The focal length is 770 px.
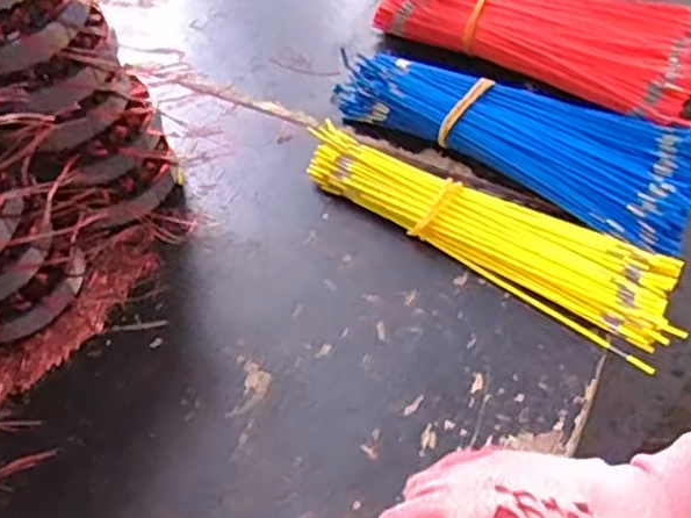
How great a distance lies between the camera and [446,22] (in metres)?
0.571

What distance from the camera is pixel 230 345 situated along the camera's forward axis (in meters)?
0.437

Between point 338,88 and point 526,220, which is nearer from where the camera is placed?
point 526,220

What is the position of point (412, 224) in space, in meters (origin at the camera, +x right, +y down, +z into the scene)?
(0.041, -0.021, 0.474)

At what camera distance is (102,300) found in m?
0.459

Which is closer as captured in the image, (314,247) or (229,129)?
(314,247)

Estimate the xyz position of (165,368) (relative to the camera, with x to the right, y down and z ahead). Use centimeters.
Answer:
(-10.0, 6.1, 43.0)

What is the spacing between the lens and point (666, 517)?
26.9 centimetres

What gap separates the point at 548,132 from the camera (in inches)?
19.72

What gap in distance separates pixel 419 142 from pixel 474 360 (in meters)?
0.174

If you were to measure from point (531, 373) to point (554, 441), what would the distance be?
41 millimetres

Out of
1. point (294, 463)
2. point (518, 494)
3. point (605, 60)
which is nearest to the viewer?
point (518, 494)

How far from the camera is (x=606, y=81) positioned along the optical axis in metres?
0.530

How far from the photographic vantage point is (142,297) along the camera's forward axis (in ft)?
1.510

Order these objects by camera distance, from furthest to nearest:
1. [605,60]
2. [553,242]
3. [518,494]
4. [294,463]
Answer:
[605,60], [553,242], [294,463], [518,494]

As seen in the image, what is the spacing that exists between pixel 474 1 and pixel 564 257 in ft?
0.750

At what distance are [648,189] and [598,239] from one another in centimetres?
4.7

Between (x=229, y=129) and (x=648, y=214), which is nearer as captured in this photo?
(x=648, y=214)

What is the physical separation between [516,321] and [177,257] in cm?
20.9

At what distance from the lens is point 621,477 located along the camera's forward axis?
290 millimetres

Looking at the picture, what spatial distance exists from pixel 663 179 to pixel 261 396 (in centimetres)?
27.6

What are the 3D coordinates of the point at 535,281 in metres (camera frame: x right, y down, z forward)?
(0.110, 0.013, 0.443)

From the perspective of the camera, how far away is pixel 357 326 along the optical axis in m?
0.439
